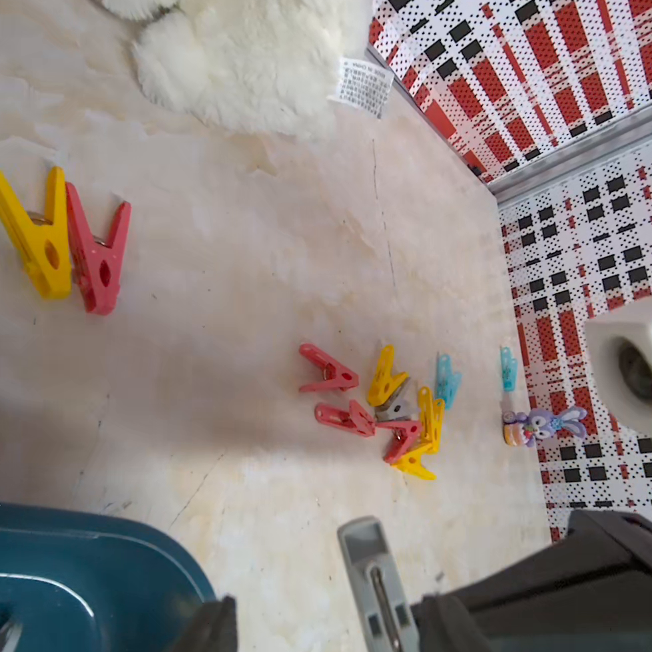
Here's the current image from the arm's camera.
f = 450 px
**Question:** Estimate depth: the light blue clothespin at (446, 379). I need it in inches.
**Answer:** Approx. 17.9 inches

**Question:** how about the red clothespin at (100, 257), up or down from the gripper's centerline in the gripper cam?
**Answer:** Up

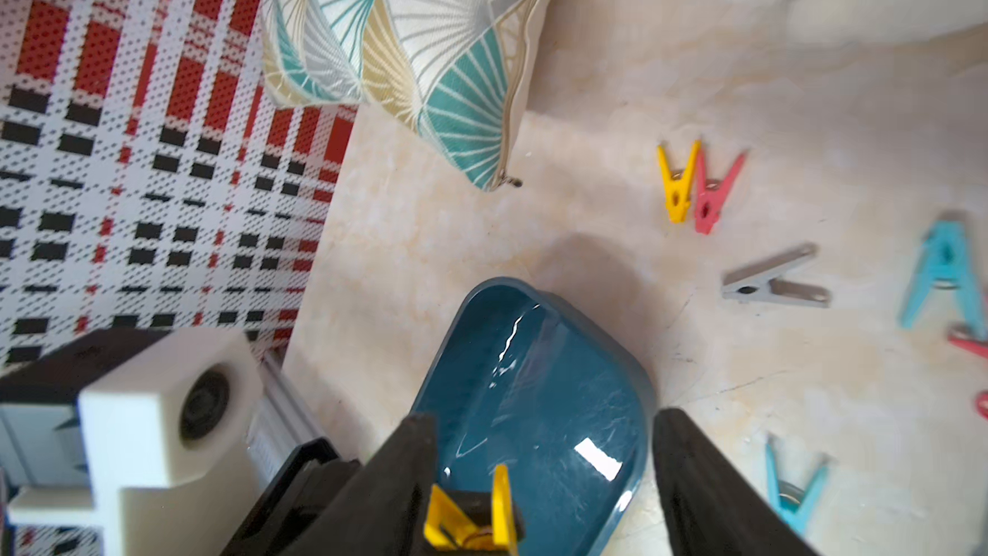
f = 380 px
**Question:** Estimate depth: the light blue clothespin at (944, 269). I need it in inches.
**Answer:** Approx. 7.5 inches

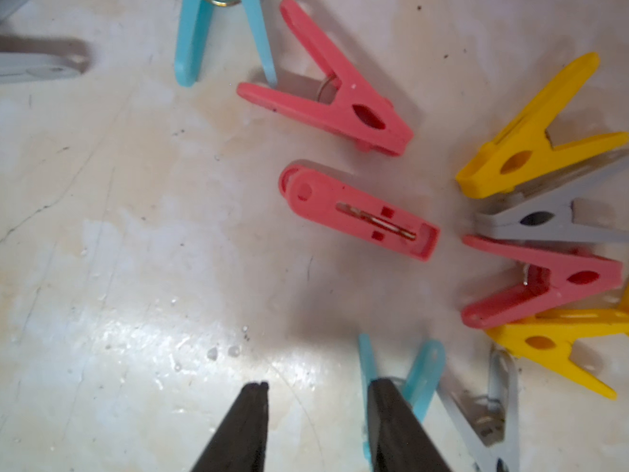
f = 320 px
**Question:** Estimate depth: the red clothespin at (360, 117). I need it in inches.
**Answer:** Approx. 4.2 inches

